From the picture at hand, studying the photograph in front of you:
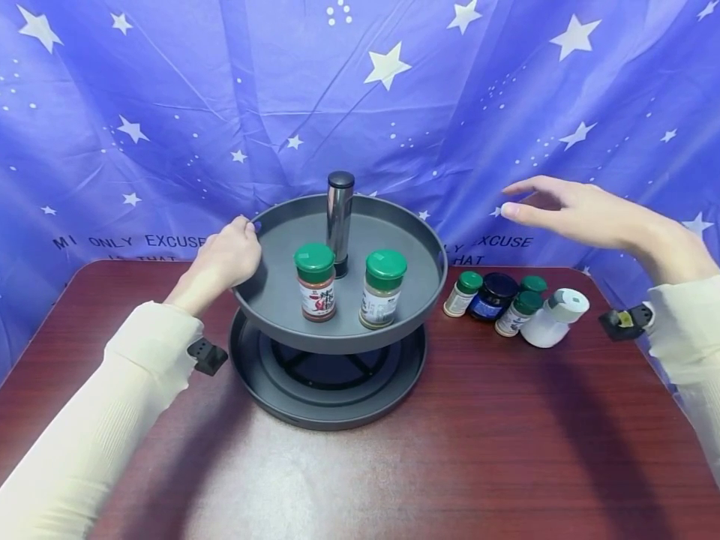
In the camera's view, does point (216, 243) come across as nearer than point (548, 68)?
Yes

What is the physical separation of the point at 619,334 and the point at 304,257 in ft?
0.977

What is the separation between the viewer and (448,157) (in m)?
0.536

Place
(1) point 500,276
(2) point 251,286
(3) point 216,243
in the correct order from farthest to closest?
(1) point 500,276, (2) point 251,286, (3) point 216,243

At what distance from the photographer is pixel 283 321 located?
1.238ft

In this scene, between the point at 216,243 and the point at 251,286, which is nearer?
the point at 216,243

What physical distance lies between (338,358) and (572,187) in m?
0.391

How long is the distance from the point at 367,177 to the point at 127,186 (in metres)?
0.382

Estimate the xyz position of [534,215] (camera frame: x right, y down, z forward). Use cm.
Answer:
(16.5, -5.8, 35.3)

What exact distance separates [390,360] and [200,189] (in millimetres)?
416

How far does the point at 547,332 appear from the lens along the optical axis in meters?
0.591

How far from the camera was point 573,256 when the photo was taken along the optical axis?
730 millimetres

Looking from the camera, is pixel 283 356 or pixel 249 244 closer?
pixel 249 244

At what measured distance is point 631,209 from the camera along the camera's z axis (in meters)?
0.329

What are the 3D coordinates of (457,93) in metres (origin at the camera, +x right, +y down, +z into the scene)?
(0.113, -0.230, 0.426)

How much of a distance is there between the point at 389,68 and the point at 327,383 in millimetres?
454

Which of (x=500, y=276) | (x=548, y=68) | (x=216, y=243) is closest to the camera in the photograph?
(x=216, y=243)

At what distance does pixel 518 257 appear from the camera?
711mm

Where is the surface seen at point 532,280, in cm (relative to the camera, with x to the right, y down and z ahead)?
(27.1, 1.8, 58.5)

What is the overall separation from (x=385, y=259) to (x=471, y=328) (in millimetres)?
382

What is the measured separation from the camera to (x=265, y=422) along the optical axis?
479 millimetres

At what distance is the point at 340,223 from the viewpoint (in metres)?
0.362

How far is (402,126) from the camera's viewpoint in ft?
1.490
